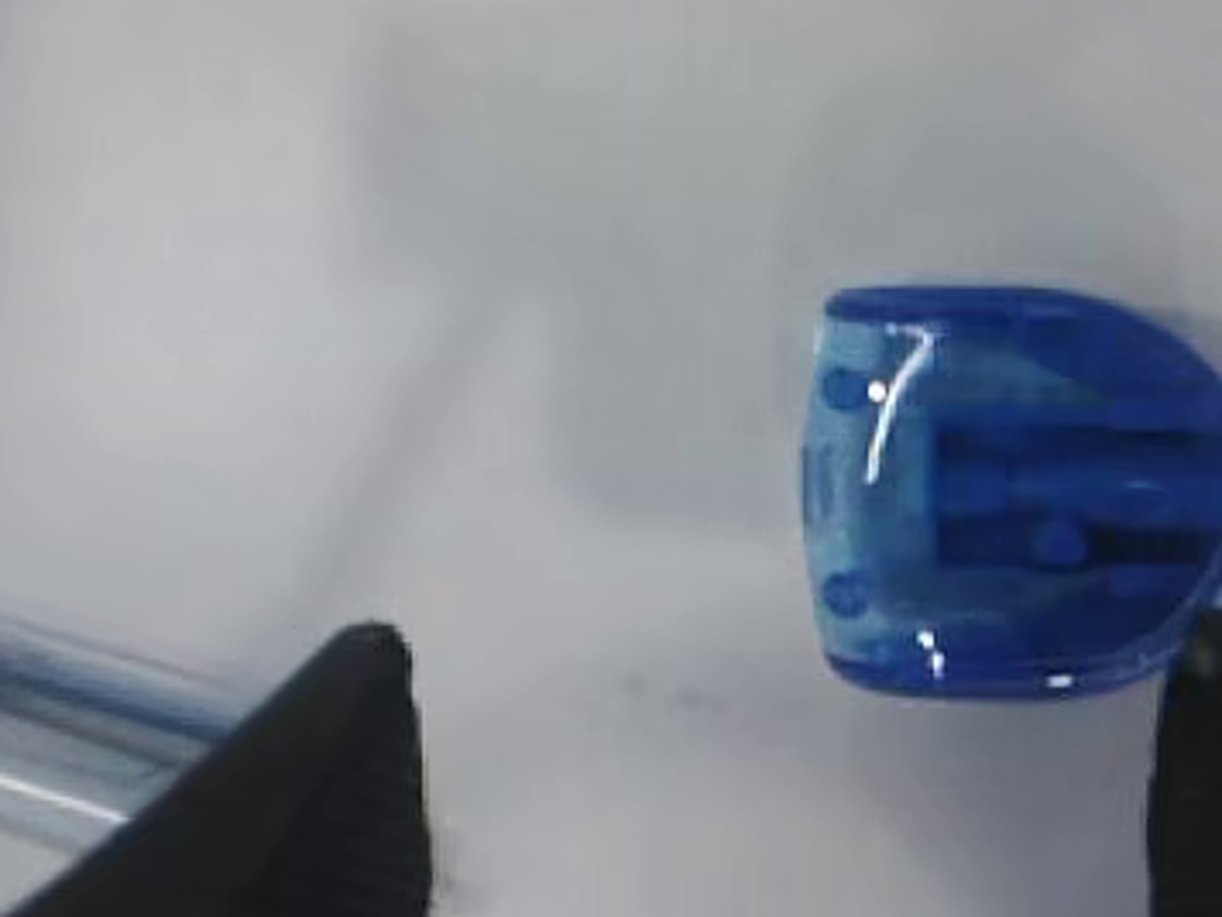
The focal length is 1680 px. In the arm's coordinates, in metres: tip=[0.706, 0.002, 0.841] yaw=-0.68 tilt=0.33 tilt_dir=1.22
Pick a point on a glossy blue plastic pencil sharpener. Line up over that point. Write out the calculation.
Glossy blue plastic pencil sharpener: pixel (1034, 482)
Spot straight below the gripper: (808, 551)
Offset right in the image ≈ 0.021 m
Offset up in the image ≈ 0.006 m
Image right, in the arm's axes = (cos(yaw), sin(yaw)) = (cos(-0.68), sin(-0.68)) = (0.778, -0.629)
Image up, in the arm's axes = (-sin(yaw), cos(yaw)) = (0.629, 0.778)
Move = offset right · image right + offset up · image up = 0.021 · (0.778, -0.629) + 0.006 · (0.629, 0.778) = (0.020, -0.009) m
Goal = tip + move = (0.706, 0.002) + (0.020, -0.009) = (0.726, -0.007) m
Length of the move = √(0.020² + (-0.009)²) = 0.022 m
Lined up before the move (within 0.02 m)? 0.022 ≥ 0.02, so no
